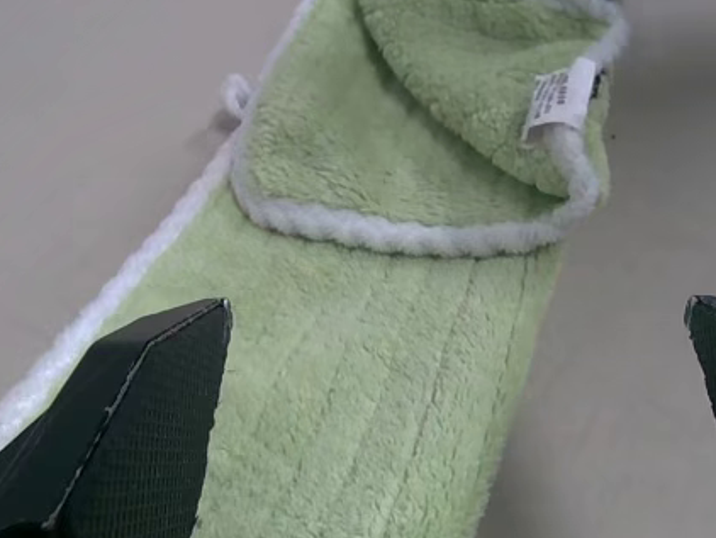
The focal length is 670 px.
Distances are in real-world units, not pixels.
The distance of the spot at (508,167) from the spot at (136,382) is about 0.135 m.
The depth of the spot at (487,243) is 0.167 m.
The depth of the spot at (396,525) exceeds that of the spot at (136,382) by 0.048 m.
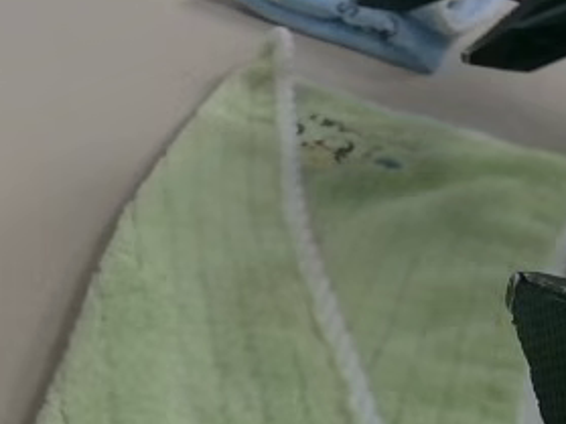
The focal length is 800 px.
The distance of the spot at (410,19) from the spot at (546,278) is about 0.353 m.
The depth of the spot at (528,23) is 0.314 m.
The depth of the spot at (122,248) exceeds that of the spot at (90,358) by 0.039 m.
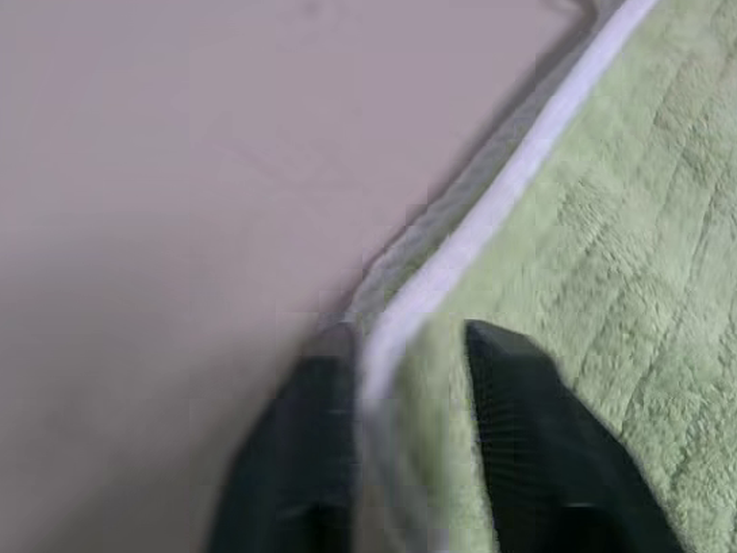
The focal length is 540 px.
The distance of the spot at (668,341) from the spot at (376,161) is about 0.090 m.
The depth of the spot at (330,298) is 0.133 m.
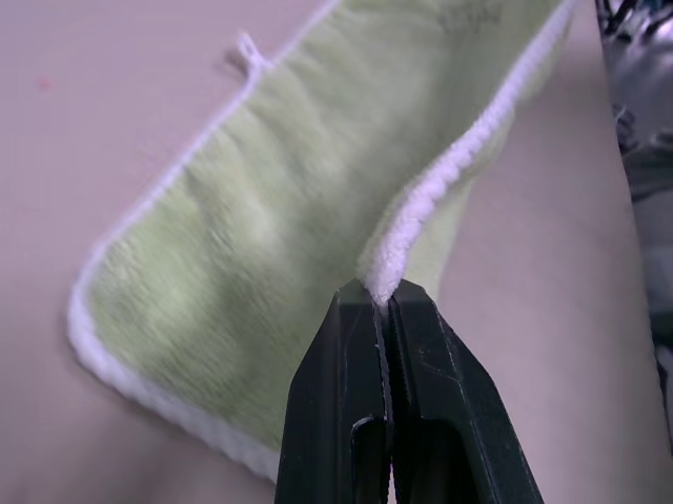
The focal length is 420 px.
The distance of the spot at (219,301) from the spot at (103,269) is about 0.047 m.
The depth of the spot at (272,51) is 0.266 m.
